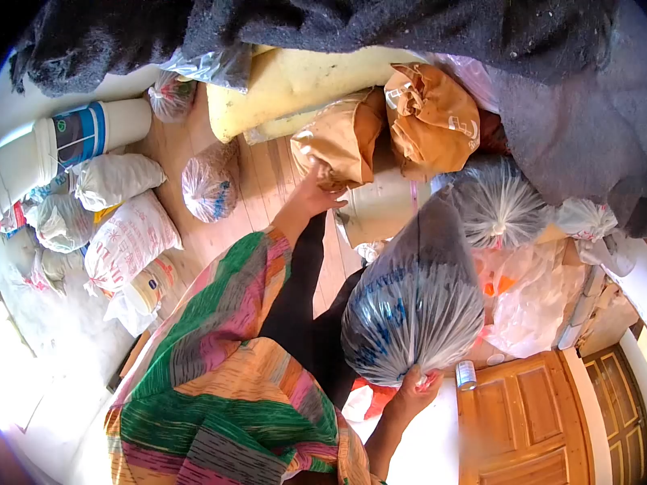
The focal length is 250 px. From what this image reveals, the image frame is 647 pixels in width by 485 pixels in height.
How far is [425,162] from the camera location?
1.298 ft

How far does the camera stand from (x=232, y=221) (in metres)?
1.22

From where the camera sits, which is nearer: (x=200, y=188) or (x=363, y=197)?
(x=363, y=197)

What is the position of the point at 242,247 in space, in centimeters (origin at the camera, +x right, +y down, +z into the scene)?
(-12.3, 0.8, 36.1)

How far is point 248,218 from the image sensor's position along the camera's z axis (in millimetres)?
1161

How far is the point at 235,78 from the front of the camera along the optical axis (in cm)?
45.5

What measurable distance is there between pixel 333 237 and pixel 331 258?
4.71 inches

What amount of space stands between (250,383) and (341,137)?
0.44 metres

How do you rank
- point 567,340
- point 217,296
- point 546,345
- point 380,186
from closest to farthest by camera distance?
point 217,296 → point 380,186 → point 546,345 → point 567,340

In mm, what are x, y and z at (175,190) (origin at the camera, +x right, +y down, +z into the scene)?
(-858, -294, 1225)

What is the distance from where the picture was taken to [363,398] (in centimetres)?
117.3

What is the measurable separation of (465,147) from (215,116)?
1.965 feet

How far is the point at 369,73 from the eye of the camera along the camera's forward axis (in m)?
0.43

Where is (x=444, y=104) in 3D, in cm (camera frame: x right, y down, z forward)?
(20.3, -23.8, 33.9)

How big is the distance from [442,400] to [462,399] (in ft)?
0.61

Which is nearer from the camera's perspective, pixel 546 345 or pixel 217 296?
pixel 217 296

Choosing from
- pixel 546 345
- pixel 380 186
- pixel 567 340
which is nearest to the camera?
pixel 380 186

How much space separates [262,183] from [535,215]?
3.301 feet

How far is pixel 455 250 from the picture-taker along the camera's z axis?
1.151 feet

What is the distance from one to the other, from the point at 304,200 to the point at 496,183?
411 mm

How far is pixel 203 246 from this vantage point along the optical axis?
4.452 ft

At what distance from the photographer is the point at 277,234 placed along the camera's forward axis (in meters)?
0.41
